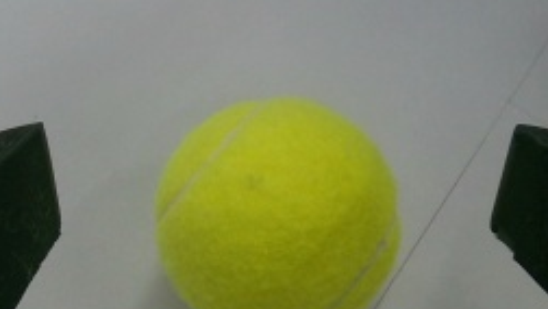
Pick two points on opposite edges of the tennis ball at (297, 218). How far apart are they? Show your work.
Real span ≈ 5.9 cm
Endpoints: (156, 228), (397, 211)
Span in pixels = √((397 - 156)² + (228 - 211)²) = 242 px
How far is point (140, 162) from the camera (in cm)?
17.1
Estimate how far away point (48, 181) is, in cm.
9.1
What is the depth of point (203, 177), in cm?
10.7
